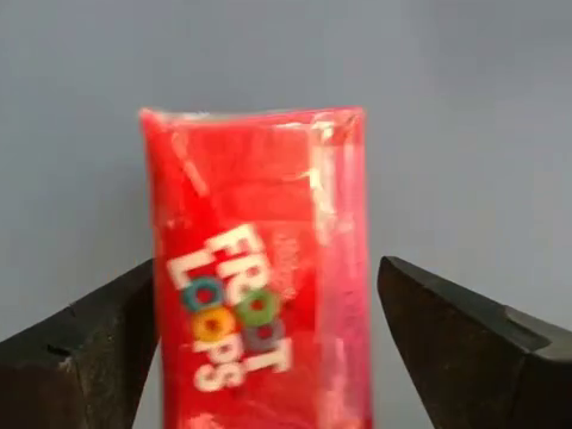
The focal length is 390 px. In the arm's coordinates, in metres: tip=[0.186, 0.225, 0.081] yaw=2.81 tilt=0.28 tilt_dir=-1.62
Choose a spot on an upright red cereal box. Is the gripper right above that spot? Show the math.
Upright red cereal box: at (254, 262)
Spot straight below the gripper: (281, 277)
Gap right in the image ≈ -0.006 m
Gap up in the image ≈ 0.013 m
Image right, in the arm's axes = (cos(yaw), sin(yaw)) = (cos(2.81), sin(2.81)) = (-0.946, 0.326)
Image up, in the arm's axes = (-sin(yaw), cos(yaw)) = (-0.326, -0.946)
Move = gap right * image right + gap up * image up = -0.006 * (-0.946, 0.326) + 0.013 * (-0.326, -0.946) = (0.001, -0.014) m
New position = tip + move = (0.186, 0.225) + (0.001, -0.014) = (0.187, 0.211) m
Length of the move = sqrt(0.001^2 + (-0.014)^2) = 0.014 m
Lined up (within 0.02 m)? 0.014 < 0.02, so yes
